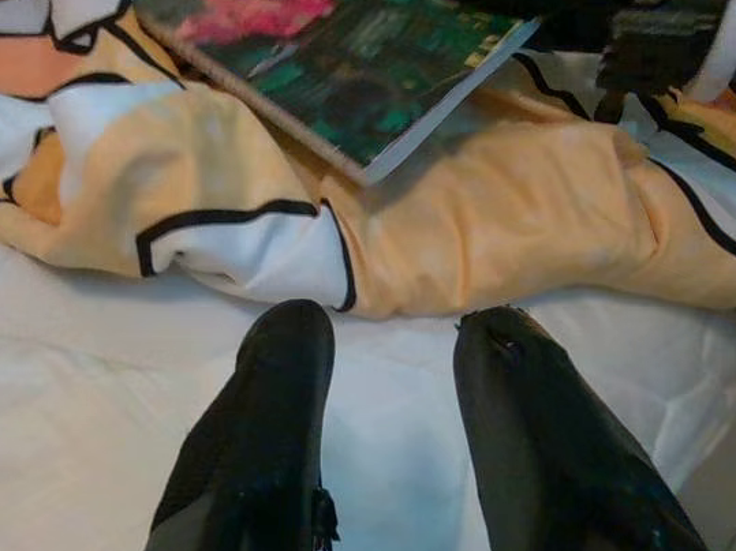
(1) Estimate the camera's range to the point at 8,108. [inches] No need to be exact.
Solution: about 10 inches
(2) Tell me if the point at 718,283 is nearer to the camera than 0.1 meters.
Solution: nope
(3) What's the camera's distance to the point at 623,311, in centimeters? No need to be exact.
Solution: about 27 centimeters
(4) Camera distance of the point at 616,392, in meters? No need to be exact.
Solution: about 0.26 meters
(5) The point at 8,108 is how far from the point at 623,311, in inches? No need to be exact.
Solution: about 12 inches
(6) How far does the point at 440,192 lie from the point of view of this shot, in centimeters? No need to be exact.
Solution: about 24 centimeters
